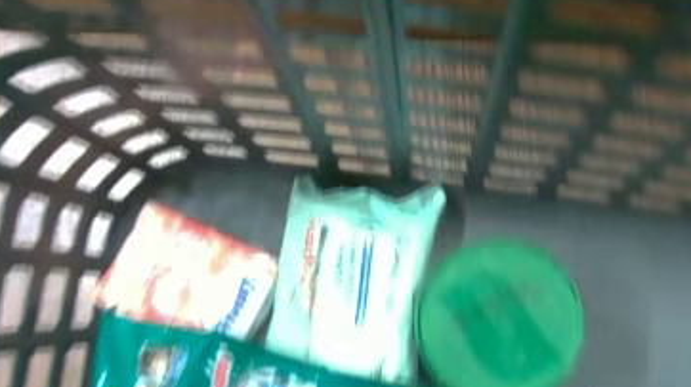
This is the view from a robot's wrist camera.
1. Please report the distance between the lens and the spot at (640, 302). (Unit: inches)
11.9
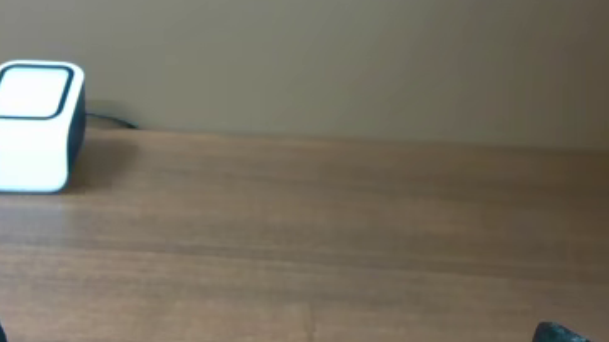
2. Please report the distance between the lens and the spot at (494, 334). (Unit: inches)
14.9
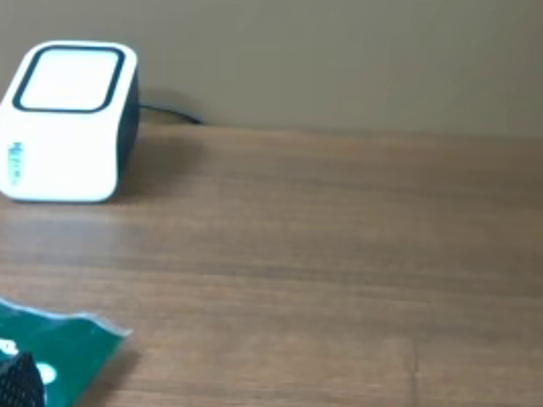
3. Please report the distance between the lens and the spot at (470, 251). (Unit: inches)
17.8
